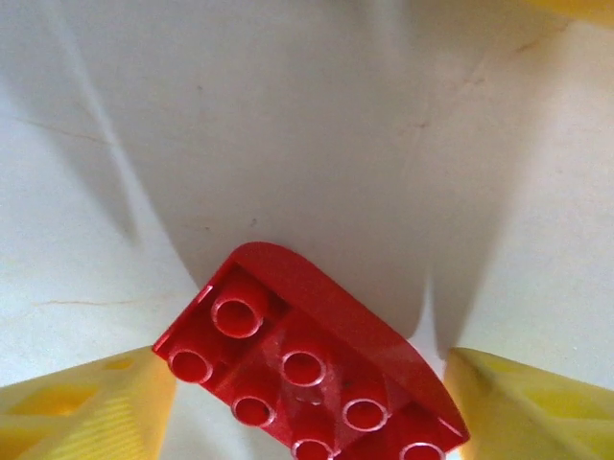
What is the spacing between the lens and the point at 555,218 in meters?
0.079

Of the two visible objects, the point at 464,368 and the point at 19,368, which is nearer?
the point at 464,368

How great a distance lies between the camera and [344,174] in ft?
0.263

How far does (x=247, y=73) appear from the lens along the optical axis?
0.245ft

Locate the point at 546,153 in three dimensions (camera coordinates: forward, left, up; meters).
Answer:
(0.074, -0.048, 0.015)

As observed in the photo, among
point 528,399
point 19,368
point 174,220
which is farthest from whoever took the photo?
point 19,368

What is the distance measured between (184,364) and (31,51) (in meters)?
0.073

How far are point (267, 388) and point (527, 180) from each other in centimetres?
6.8

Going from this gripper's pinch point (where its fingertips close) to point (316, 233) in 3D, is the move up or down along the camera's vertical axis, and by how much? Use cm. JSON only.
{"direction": "up", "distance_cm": 3.3}

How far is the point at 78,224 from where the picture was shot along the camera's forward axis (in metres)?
0.092

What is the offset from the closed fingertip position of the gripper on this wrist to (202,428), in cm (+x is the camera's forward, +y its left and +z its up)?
(2.0, 3.2, -2.7)

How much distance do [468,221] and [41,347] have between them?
0.120m

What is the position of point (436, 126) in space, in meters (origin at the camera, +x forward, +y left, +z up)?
(0.074, -0.026, 0.021)

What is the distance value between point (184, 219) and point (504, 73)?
0.073 meters

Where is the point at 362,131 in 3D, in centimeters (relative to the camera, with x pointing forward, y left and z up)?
(7.6, -1.2, 2.0)

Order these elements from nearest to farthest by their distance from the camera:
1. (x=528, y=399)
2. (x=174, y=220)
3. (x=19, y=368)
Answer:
(x=528, y=399)
(x=174, y=220)
(x=19, y=368)

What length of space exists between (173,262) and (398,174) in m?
0.057

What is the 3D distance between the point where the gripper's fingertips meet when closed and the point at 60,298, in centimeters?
6.9

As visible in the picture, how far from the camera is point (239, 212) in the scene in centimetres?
8.6

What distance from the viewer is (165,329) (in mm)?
101

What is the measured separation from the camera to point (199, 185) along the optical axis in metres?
0.084

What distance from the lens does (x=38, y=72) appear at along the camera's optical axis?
7.9 centimetres

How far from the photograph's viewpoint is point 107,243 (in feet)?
0.304

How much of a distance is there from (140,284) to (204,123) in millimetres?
45

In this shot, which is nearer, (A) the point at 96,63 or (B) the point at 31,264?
(A) the point at 96,63

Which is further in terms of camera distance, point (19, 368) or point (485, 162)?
point (19, 368)

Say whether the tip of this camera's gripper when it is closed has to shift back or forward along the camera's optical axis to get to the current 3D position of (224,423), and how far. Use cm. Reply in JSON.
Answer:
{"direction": "forward", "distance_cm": 1.7}
